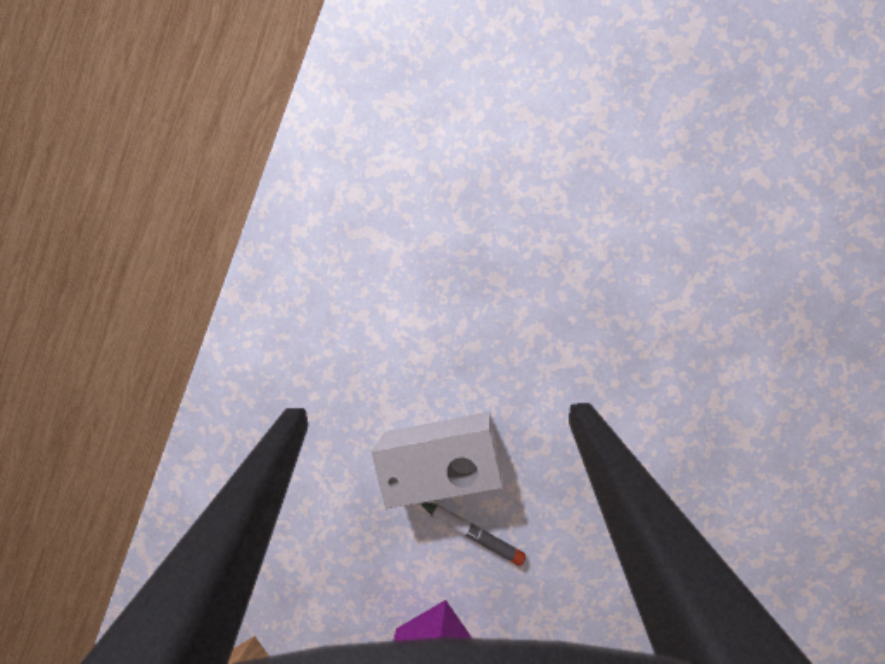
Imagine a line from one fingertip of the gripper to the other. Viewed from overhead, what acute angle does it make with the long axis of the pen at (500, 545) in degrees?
29
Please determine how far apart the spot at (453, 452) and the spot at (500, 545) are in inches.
3.7
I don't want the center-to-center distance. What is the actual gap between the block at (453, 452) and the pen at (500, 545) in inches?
0.5
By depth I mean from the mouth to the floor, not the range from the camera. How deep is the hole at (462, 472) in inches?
0.9
